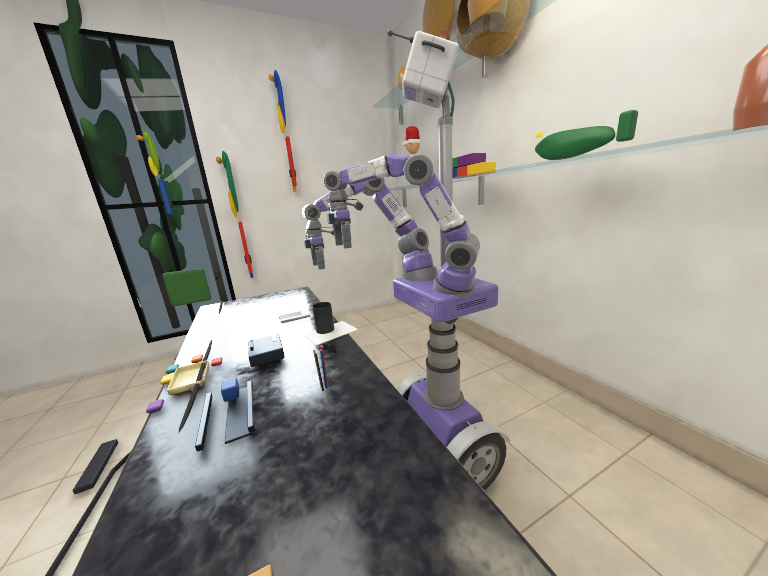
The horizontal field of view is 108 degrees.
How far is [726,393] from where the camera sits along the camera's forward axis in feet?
4.120

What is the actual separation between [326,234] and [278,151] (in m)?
0.957

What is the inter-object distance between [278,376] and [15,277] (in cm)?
288.8

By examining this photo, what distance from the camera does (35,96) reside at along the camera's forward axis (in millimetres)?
2094

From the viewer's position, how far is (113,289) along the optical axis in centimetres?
254.7

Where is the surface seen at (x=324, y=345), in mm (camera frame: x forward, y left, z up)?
(1239, 262, -253)

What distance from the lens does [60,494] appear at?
146.1 centimetres

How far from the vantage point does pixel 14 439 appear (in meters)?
1.874

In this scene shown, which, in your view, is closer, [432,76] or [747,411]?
[432,76]

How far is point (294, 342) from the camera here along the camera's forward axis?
1.289m

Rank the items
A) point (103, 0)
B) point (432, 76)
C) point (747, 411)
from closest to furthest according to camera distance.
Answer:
point (432, 76)
point (747, 411)
point (103, 0)

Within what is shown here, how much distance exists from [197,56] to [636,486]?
4169 mm

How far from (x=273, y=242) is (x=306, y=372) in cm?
233.0

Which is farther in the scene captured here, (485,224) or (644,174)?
(485,224)

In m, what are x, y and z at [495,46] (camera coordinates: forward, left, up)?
(1.764, -0.699, 1.515)

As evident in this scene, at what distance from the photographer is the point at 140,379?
97.16 inches

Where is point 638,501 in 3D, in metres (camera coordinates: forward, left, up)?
(1.220, -1.105, -0.927)

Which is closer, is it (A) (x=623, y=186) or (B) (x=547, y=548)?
(B) (x=547, y=548)

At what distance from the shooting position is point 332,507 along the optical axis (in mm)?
569

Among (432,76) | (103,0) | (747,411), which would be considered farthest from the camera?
(103,0)

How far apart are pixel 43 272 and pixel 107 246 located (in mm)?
481

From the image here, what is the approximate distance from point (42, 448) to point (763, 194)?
391.4 centimetres

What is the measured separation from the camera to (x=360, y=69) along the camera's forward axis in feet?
9.880
